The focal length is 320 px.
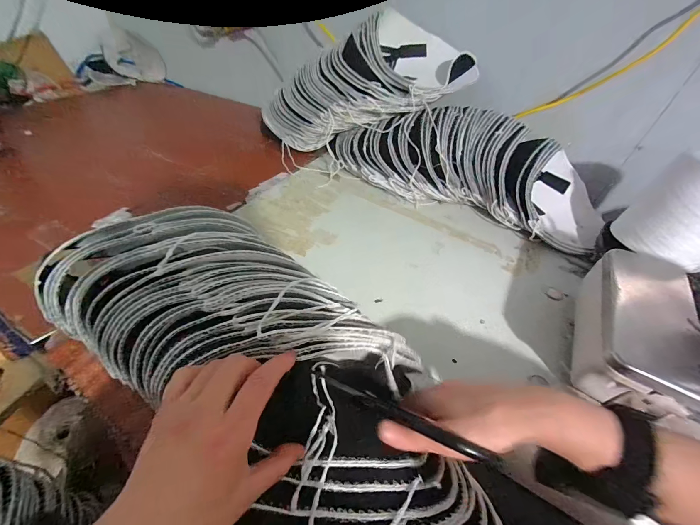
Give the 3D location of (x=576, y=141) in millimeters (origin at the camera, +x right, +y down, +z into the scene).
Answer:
(509, -274, 717)

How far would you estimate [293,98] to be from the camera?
682 millimetres

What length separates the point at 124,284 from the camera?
0.331m

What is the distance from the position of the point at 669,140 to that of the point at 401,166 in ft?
1.719

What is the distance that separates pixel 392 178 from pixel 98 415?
60.2 cm

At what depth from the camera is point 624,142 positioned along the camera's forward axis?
64.2 centimetres

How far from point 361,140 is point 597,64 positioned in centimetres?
46.9

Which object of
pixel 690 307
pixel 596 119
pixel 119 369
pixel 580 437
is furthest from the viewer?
pixel 596 119

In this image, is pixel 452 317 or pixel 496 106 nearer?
pixel 452 317

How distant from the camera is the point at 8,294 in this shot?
45.2 cm

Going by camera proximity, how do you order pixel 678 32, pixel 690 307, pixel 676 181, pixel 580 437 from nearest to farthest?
1. pixel 580 437
2. pixel 690 307
3. pixel 676 181
4. pixel 678 32

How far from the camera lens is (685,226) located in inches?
18.83

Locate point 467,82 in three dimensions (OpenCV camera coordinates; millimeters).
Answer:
(232, -356, 625)

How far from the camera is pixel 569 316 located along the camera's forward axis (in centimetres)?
50.1

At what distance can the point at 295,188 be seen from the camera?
66.8cm

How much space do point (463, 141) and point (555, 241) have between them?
256 millimetres

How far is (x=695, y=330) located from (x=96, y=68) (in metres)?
1.633

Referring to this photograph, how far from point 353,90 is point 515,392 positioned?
56.8 cm

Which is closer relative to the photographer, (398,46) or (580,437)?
(580,437)

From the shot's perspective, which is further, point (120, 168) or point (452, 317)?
point (120, 168)

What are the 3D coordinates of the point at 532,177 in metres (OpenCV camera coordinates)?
(0.331, -0.156, 0.579)

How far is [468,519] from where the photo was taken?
0.917 ft

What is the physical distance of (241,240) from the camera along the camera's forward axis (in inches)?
13.99
